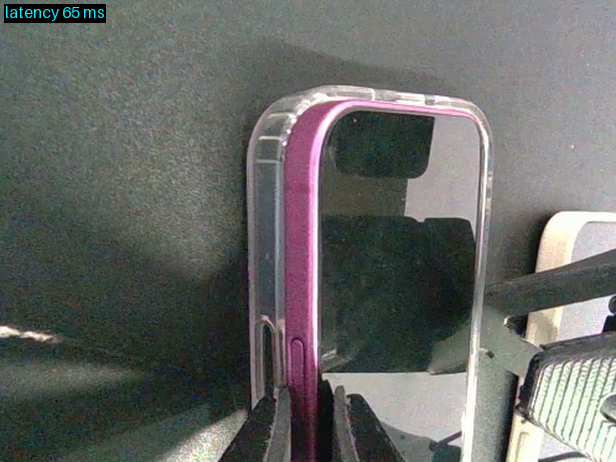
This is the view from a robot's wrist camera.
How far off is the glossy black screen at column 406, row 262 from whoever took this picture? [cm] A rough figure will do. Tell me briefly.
The camera is 11 cm from the glossy black screen at column 406, row 262.
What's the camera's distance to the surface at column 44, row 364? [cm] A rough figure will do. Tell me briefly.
Around 7 cm.
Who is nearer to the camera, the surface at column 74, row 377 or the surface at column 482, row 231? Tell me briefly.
The surface at column 74, row 377 is closer.
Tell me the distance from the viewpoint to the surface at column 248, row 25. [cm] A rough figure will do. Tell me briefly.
Its depth is about 9 cm.
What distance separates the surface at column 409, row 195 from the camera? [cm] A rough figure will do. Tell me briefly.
About 10 cm from the camera.
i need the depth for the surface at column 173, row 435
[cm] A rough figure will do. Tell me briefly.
The depth is 9 cm.
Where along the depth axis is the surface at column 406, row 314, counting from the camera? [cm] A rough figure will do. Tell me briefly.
The depth is 11 cm.
